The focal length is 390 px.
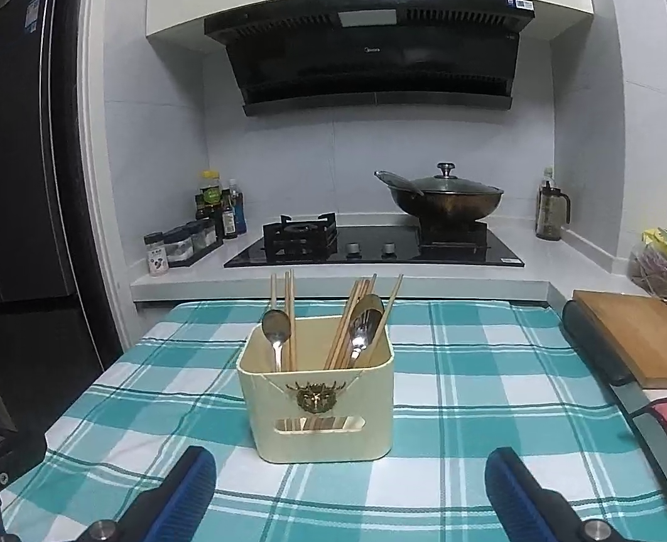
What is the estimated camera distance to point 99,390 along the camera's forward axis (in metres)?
0.57

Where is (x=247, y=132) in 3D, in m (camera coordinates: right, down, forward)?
(-0.320, -0.526, 1.362)

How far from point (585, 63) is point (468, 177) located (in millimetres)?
599

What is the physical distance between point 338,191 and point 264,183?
27.9cm

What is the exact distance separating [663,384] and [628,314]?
21.3cm

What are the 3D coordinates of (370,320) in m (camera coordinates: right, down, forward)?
(0.043, 0.058, 0.452)

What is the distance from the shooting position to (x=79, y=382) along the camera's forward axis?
39.92 inches

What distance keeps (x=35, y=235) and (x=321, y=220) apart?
0.90m

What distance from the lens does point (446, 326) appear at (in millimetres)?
707

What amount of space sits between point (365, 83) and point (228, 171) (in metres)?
0.61

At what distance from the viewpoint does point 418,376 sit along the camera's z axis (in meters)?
0.55

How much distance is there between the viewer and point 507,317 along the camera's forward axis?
0.72 m

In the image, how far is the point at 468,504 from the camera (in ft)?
1.05

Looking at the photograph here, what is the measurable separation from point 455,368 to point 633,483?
327 mm

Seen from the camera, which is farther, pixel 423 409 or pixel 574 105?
pixel 574 105

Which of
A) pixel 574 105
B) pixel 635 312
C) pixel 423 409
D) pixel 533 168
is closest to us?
pixel 423 409

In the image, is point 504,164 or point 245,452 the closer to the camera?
point 245,452

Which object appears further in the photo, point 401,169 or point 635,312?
point 401,169

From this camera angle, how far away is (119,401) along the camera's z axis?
534 millimetres

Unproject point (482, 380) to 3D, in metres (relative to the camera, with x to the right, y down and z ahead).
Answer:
(0.223, 0.158, 0.529)

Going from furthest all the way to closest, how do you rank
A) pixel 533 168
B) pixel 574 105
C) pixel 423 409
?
pixel 533 168
pixel 574 105
pixel 423 409

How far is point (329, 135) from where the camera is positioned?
52.13 inches

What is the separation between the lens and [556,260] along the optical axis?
90.7 cm
